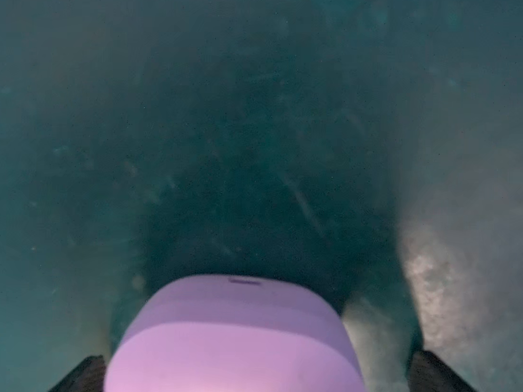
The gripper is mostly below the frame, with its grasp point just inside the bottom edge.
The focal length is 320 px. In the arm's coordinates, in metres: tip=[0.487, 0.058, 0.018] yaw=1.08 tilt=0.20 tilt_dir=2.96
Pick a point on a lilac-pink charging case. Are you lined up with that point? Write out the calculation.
Lilac-pink charging case: pixel (236, 380)
Spot straight below the gripper: (267, 377)
Error right in the picture: about -0.006 m
Error up in the picture: about 0.018 m
Picture right, in the arm's axes = (cos(yaw), sin(yaw)) = (cos(1.08), sin(1.08)) = (0.471, 0.882)
Picture up, in the arm's axes = (-sin(yaw), cos(yaw)) = (-0.882, 0.471)
Move = error right * picture right + error up * picture up = -0.006 * (0.471, 0.882) + 0.018 * (-0.882, 0.471) = (-0.019, 0.003) m
Target = tip + move = (0.487, 0.058) + (-0.019, 0.003) = (0.468, 0.061) m
Distance to move = sqrt((-0.019)^2 + 0.003^2) = 0.019 m
Lined up (within 0.02 m)? 0.019 < 0.02, so yes
